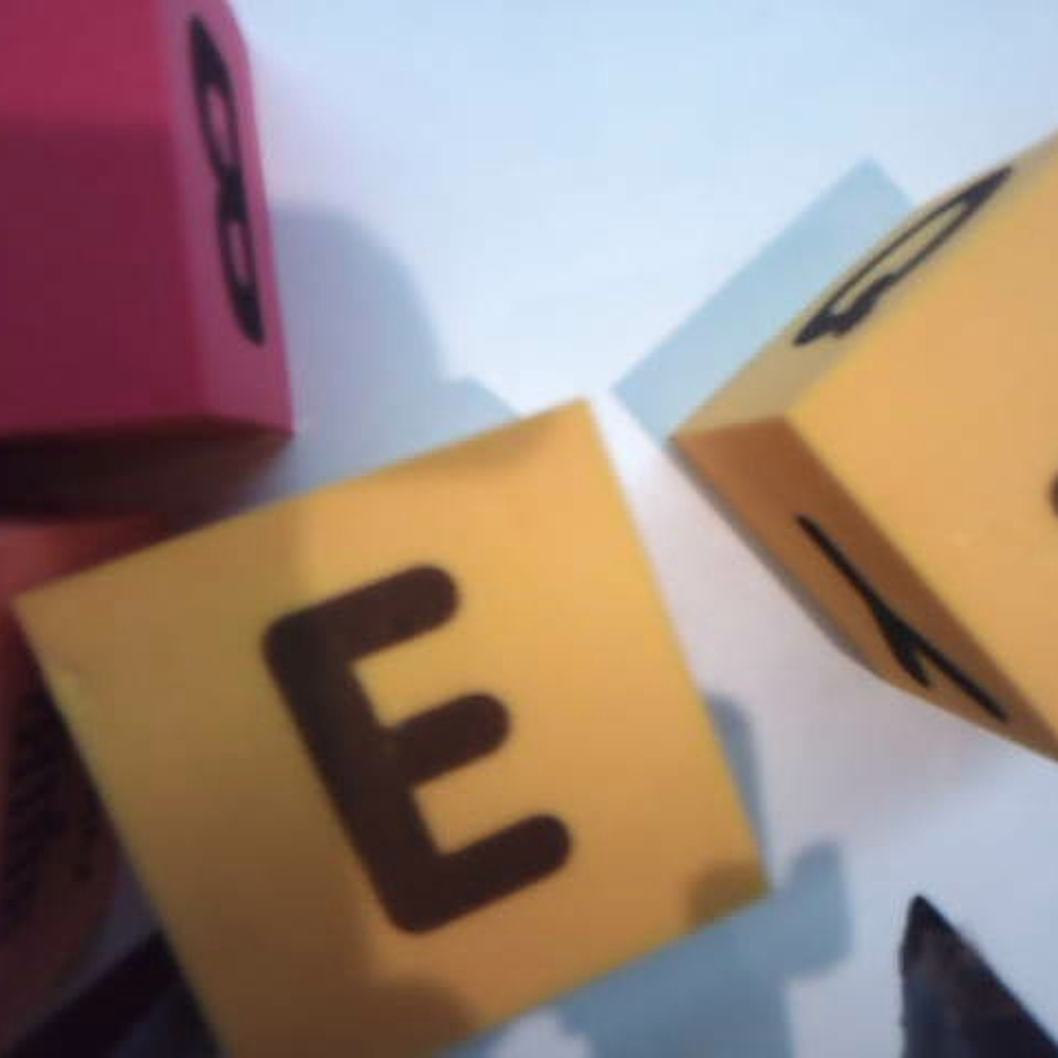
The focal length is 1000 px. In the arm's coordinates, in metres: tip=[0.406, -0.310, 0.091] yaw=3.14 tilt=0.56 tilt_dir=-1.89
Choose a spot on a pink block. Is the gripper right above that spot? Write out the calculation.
Pink block: pixel (104, 219)
Where the gripper would land: (564, 932)
Error right in the image ≈ -0.039 m
Error up in the image ≈ 0.061 m
Image right, in the arm's axes = (cos(yaw), sin(yaw)) = (cos(3.14), sin(3.14)) = (-1.000, 0.002)
Image up, in the arm's axes = (-sin(yaw), cos(yaw)) = (-0.002, -1.000)
Move = error right · image right + error up · image up = -0.039 · (-1.000, 0.002) + 0.061 · (-0.002, -1.000) = (0.039, -0.061) m
Goal = tip + move = (0.406, -0.310) + (0.039, -0.061) = (0.445, -0.371) m
Distance to move = √(0.039² + (-0.061)²) = 0.072 m
Lined up (within 0.02 m)? 0.072 ≥ 0.02, so no
